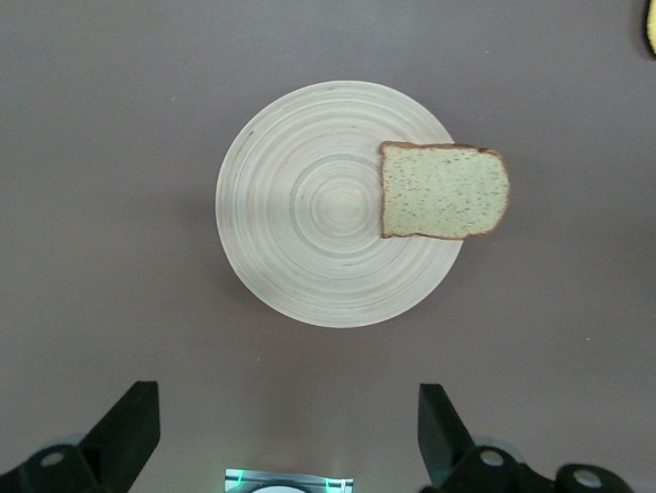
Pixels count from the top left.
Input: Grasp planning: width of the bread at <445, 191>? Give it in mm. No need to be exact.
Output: 139 millimetres
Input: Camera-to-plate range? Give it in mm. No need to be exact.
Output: 536 millimetres
